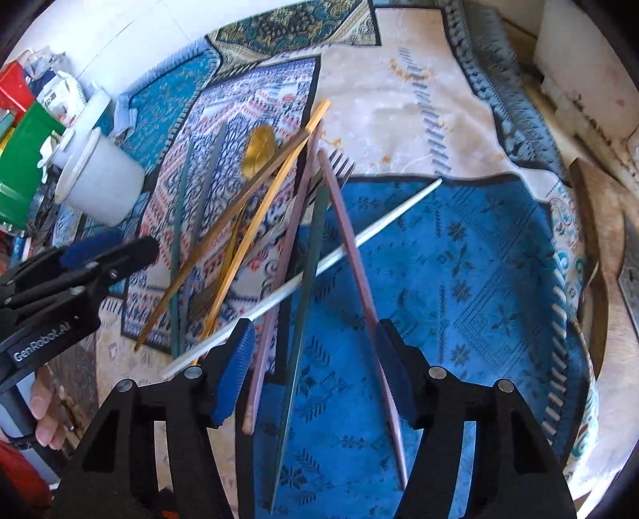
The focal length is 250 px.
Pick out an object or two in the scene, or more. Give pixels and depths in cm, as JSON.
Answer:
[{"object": "dark green chopstick", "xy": [308, 280], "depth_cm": 14.0}, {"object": "spoon", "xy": [258, 150], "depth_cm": 17.2}, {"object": "pink chopstick", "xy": [352, 256], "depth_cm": 13.5}, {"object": "white chopstick", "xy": [322, 264], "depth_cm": 14.2}]

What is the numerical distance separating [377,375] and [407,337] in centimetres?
2.7

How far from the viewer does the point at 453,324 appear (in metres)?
0.12

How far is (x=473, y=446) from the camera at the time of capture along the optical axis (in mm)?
96

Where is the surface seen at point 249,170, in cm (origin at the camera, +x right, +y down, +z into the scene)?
(-4.9, -7.3, 17.9)

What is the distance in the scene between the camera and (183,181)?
0.21m

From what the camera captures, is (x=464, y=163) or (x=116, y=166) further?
(x=116, y=166)

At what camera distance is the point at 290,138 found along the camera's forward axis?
182mm

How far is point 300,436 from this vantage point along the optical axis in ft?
0.41

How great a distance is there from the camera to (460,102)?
0.15m

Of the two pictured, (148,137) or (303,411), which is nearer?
(303,411)

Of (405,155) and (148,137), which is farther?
(148,137)

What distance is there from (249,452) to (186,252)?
16.0cm

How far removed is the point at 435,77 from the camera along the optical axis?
0.17 meters

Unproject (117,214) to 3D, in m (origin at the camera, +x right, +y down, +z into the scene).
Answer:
(-0.221, -0.056, 0.211)

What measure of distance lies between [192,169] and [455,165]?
0.23 m

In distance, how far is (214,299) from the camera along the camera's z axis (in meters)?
0.16

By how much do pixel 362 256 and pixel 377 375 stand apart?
71 millimetres
